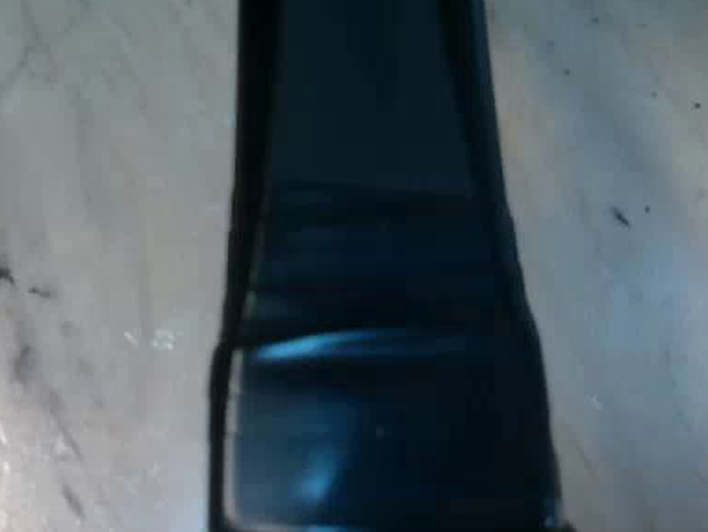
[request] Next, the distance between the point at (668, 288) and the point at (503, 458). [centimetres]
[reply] Approx. 11.3 cm.
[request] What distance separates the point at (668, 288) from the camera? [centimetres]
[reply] Approx. 18.9 cm.
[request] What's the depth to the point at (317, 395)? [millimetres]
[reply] Approx. 84 mm.
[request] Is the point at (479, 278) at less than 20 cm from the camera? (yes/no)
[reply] Yes.
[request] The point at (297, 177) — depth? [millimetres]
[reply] Approx. 90 mm.
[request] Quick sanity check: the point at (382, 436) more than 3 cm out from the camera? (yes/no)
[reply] Yes.
